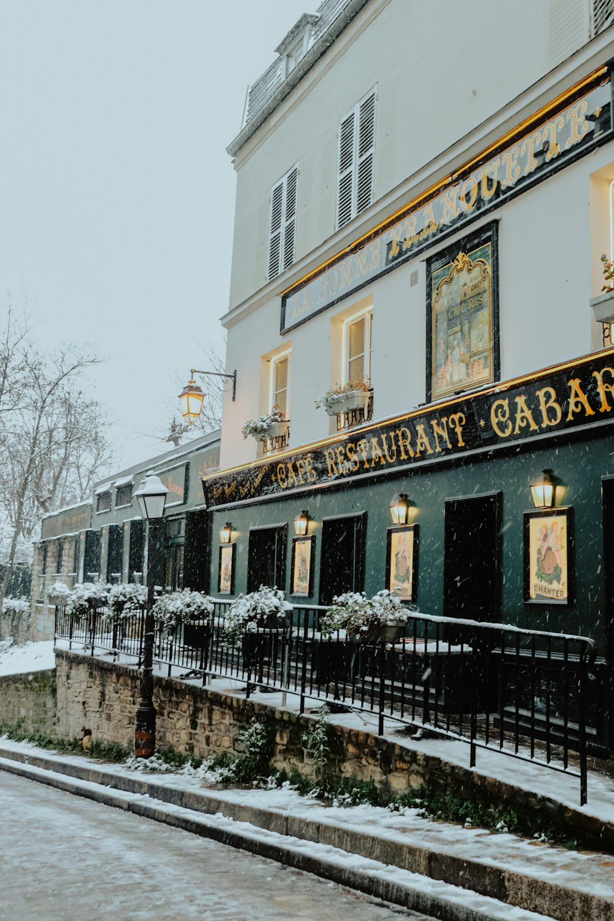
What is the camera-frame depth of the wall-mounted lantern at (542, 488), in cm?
826.6
